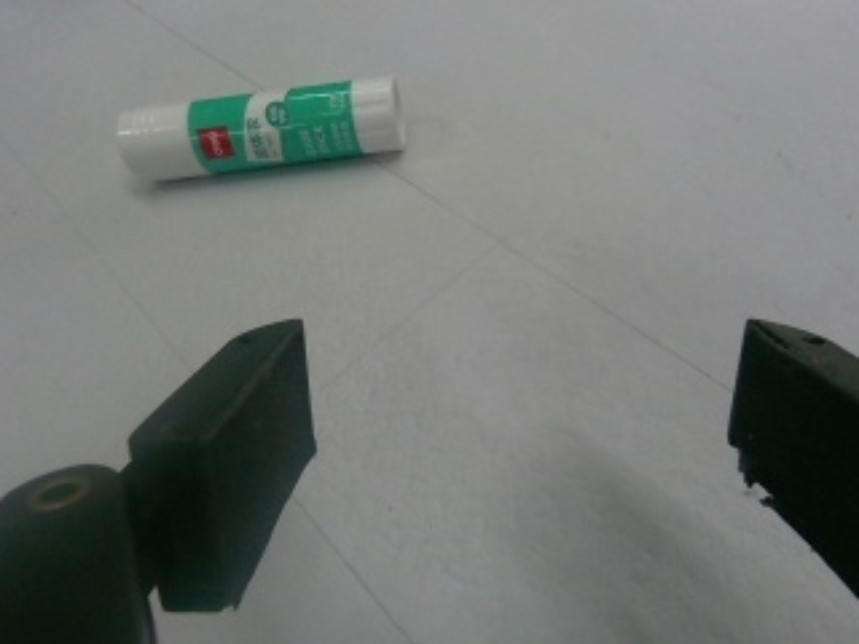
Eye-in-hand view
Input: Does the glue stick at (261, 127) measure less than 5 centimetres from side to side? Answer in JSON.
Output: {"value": true}
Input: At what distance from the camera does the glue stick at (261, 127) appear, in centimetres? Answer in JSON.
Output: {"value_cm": 19.5}
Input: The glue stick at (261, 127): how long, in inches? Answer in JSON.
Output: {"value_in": 3.8}
